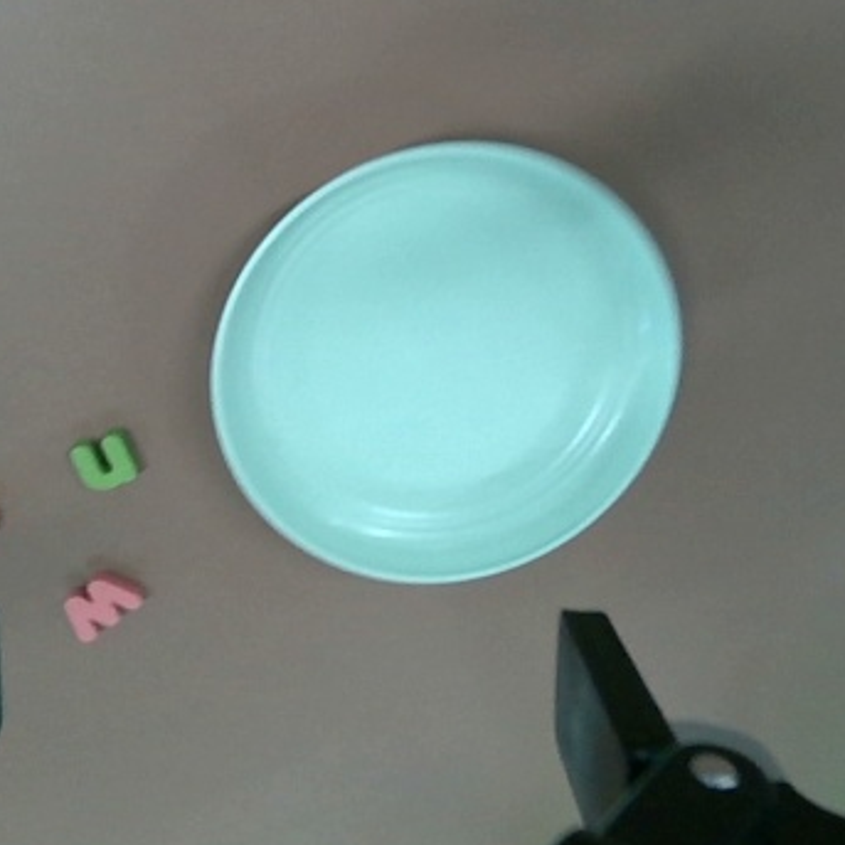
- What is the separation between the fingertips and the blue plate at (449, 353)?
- 26.0 centimetres
